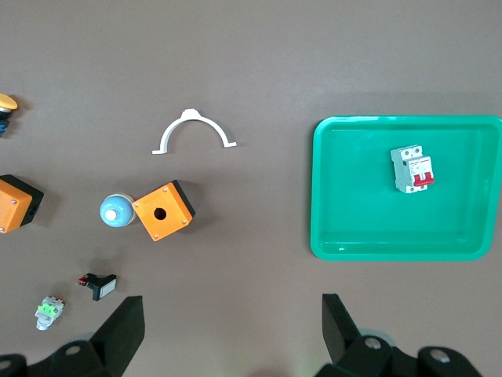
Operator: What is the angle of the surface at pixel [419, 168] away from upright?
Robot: roughly 81°
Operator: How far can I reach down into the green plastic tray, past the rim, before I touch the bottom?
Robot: roughly 27 mm
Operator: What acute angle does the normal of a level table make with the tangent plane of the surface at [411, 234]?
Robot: roughly 84°
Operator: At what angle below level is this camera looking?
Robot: roughly 79°
